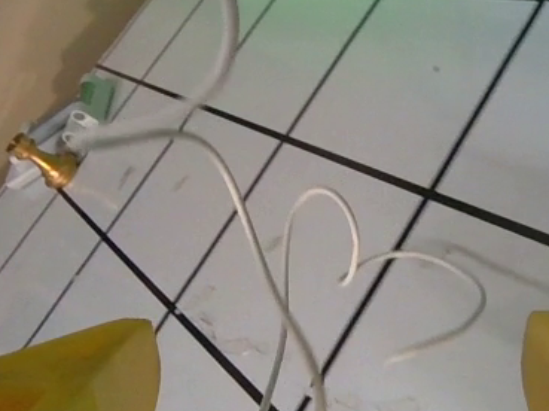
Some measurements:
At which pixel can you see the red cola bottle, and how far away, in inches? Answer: not in view
